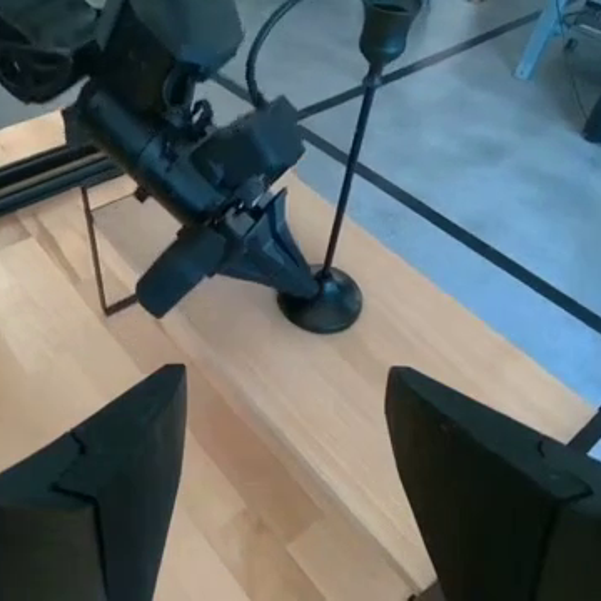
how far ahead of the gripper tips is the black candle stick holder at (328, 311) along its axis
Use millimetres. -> 292 millimetres
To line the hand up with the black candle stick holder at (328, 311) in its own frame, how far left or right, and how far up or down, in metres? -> 0.06 metres to the right / 0.10 metres down
